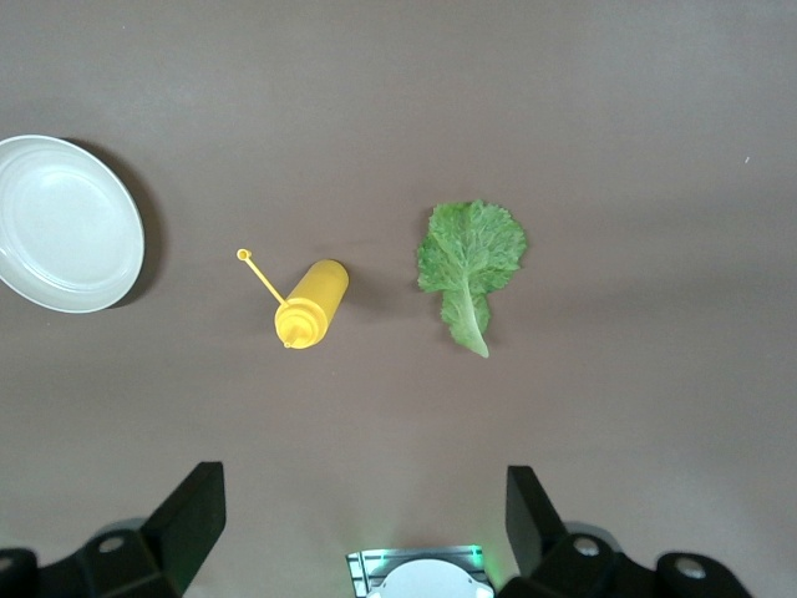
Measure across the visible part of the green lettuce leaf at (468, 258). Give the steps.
Actual span ≈ 14.1 cm
Edge pixels: (445, 323), (488, 204)
Span in the image = sqrt((488 - 445)^2 + (323 - 204)^2) = 127 px
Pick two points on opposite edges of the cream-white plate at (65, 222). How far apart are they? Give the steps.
Actual span ≈ 19.6 cm
Edge pixels: (72, 143), (72, 313)
Span in the image = 313 - 143 = 170 px
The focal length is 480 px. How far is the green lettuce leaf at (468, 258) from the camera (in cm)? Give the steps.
Distance from the camera = focal length * actual span / span in the image = 480 * 14.1 / 127 = 53.3 cm
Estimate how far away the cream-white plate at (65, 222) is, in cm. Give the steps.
Distance from the camera = focal length * actual span / span in the image = 480 * 19.6 / 170 = 55.3 cm
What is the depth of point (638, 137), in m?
0.49
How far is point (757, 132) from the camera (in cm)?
48.7
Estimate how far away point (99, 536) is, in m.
0.11
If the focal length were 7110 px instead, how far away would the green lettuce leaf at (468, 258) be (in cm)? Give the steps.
Distance from the camera = focal length * actual span / span in the image = 7110 * 14.1 / 127 = 789.4 cm
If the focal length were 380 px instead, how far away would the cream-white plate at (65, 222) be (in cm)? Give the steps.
Distance from the camera = focal length * actual span / span in the image = 380 * 19.6 / 170 = 43.8 cm
